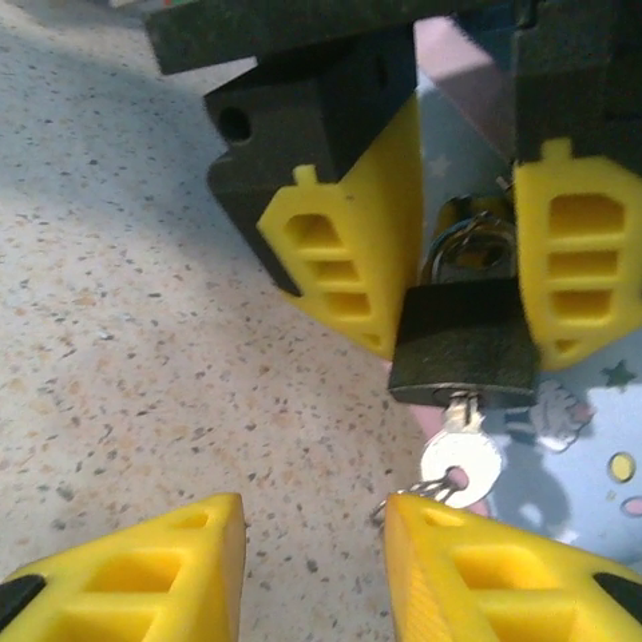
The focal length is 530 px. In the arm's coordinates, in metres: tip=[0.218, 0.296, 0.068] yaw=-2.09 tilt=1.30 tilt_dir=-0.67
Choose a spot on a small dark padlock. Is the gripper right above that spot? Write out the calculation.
Small dark padlock: pixel (463, 340)
Spot straight below the gripper: (203, 615)
Offset right in the image ≈ 0.025 m
Offset up in the image ≈ 0.037 m
Image right, in the arm's axes = (cos(yaw), sin(yaw)) = (cos(-2.09), sin(-2.09)) = (-0.496, -0.868)
Image up, in the arm's axes = (-sin(yaw), cos(yaw)) = (0.868, -0.496)
Move = offset right × image right + offset up × image up = 0.025 × (-0.496, -0.868) + 0.037 × (0.868, -0.496) = (0.020, -0.040) m
Target = tip + move = (0.218, 0.296) + (0.020, -0.040) = (0.238, 0.256) m
Distance to move = √(0.020² + (-0.040)²) = 0.045 m
Lined up (within 0.02 m)? 0.045 ≥ 0.02, so no
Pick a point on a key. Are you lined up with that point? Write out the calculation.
Key: pixel (466, 462)
Spot straight below the gripper: (203, 615)
Offset right in the image ≈ 0.031 m
Offset up in the image ≈ 0.015 m
Image right, in the arm's axes = (cos(yaw), sin(yaw)) = (cos(-2.09), sin(-2.09)) = (-0.496, -0.868)
Image up, in the arm's axes = (-sin(yaw), cos(yaw)) = (0.868, -0.496)
Move = offset right × image right + offset up × image up = 0.031 × (-0.496, -0.868) + 0.015 × (0.868, -0.496) = (-0.002, -0.034) m
Target = tip + move = (0.218, 0.296) + (-0.002, -0.034) = (0.216, 0.262) m
Distance to move = √((-0.002)² + (-0.034)²) = 0.034 m
Lined up (within 0.02 m)? 0.034 ≥ 0.02, so no
